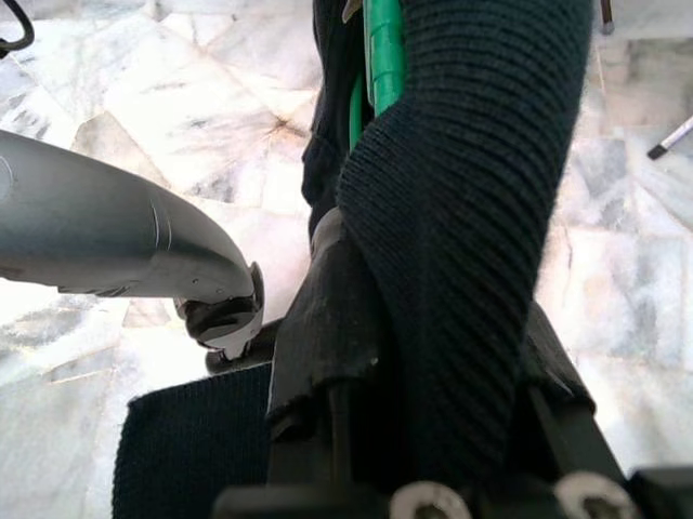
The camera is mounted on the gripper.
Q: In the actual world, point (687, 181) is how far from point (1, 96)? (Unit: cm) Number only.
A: 166.0
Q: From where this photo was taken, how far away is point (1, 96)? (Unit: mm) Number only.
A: 1127
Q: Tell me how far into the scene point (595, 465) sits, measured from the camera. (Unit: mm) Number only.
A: 69
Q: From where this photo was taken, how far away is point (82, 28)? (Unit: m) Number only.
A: 1.234
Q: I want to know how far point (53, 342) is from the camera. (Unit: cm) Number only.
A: 86.7
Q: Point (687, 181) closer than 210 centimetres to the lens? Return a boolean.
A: true
